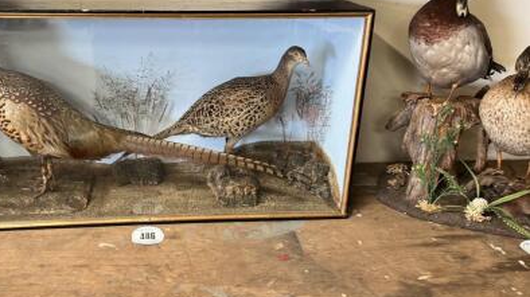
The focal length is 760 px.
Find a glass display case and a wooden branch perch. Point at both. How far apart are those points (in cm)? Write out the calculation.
Glass display case: pixel (131, 106), depth ≈ 155.9 cm
Wooden branch perch: pixel (428, 126), depth ≈ 153.6 cm
Gap across the image ≈ 60.3 cm
Depth gap = 155.9 − 153.6 = 2.3 cm
Straight-line distance = √(gap across the image² + depth gap²) = √(60.3² + 2.3²) = 60.3 cm
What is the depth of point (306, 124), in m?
1.598
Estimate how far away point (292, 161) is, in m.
1.603
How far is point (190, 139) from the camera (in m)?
1.583
